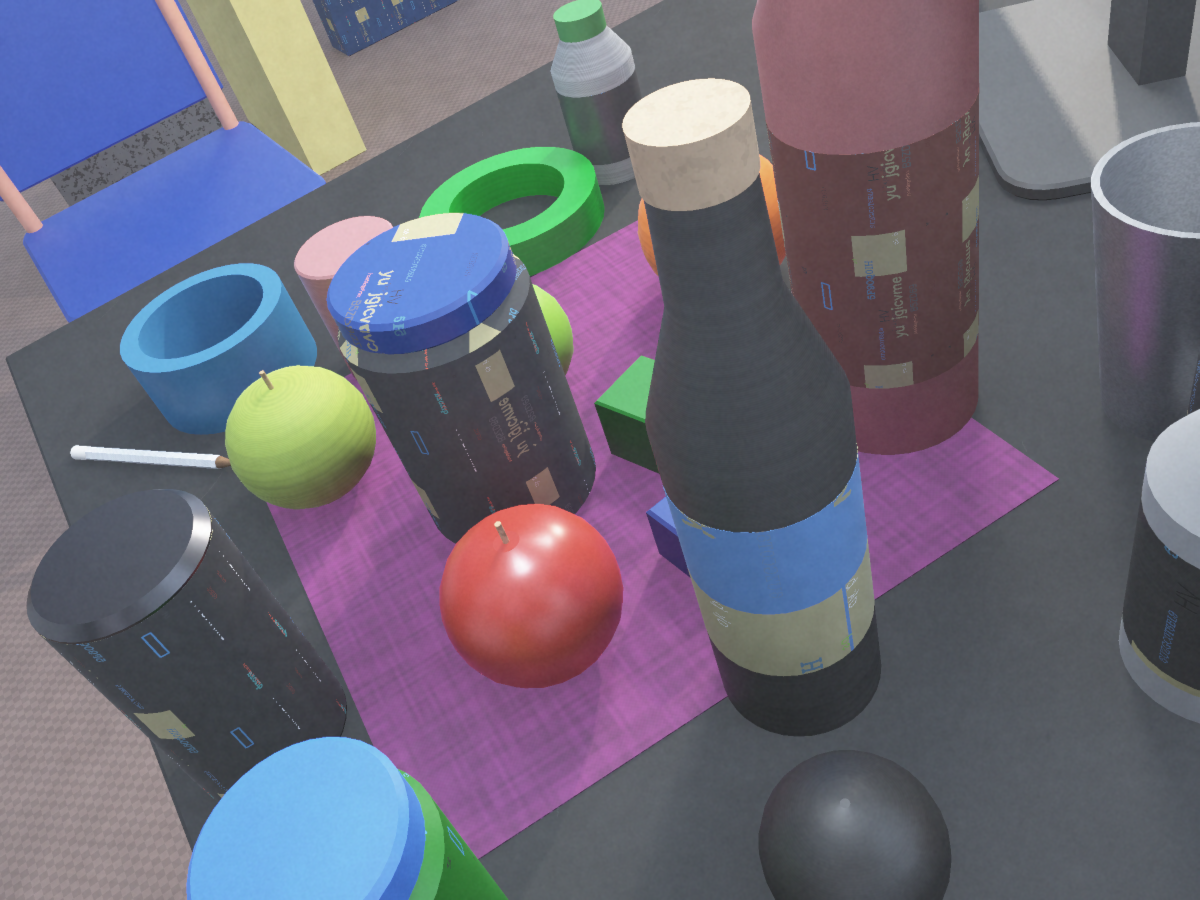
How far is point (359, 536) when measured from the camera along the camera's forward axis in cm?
50.9

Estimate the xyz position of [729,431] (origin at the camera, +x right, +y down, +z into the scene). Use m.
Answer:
(0.034, -0.005, 0.280)

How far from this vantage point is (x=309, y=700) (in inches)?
15.91

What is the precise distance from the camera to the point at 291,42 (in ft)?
8.298

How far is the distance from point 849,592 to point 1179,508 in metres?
0.097

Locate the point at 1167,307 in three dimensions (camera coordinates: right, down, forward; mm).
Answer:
(205, -51, 378)

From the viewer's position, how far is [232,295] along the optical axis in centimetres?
63.8

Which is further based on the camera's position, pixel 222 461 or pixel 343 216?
pixel 343 216

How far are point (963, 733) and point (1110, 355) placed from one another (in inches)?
6.55

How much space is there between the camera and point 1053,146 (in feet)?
1.895

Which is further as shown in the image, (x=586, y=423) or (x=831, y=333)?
(x=586, y=423)

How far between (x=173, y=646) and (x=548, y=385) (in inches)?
6.90

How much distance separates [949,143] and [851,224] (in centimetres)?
4.2

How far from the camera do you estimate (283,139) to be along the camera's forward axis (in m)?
2.813

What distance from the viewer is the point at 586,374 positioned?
553 millimetres

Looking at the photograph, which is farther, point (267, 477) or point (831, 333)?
point (267, 477)

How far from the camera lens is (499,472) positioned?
438mm
